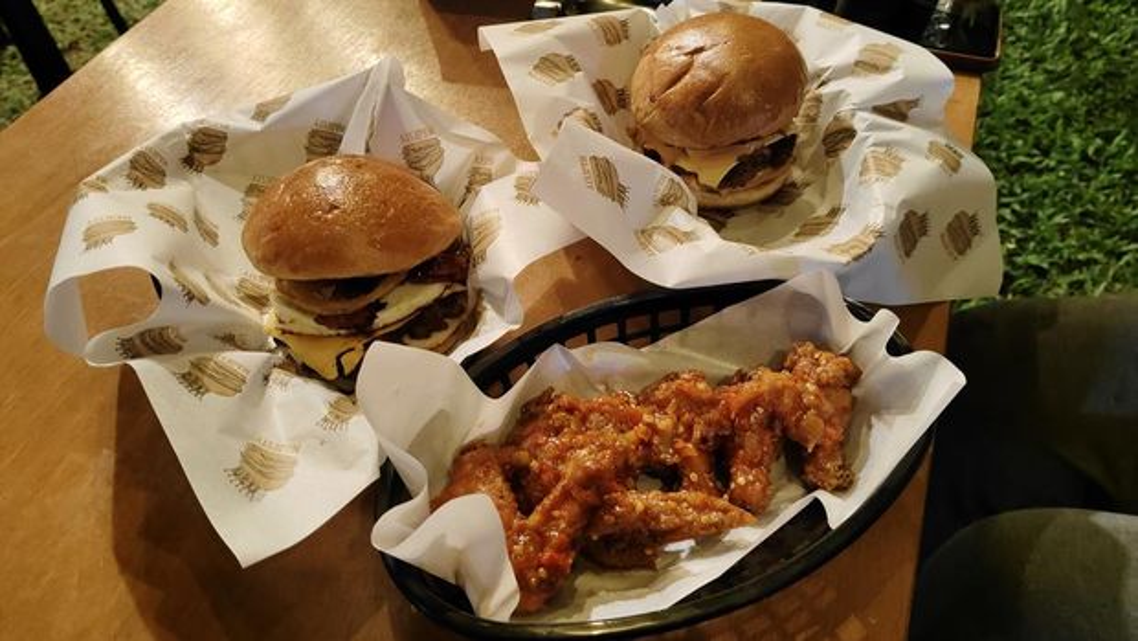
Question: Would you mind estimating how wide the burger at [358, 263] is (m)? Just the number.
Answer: 0.110

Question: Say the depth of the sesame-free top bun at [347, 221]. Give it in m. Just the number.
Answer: 0.599

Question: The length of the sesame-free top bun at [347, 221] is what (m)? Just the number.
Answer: 0.105

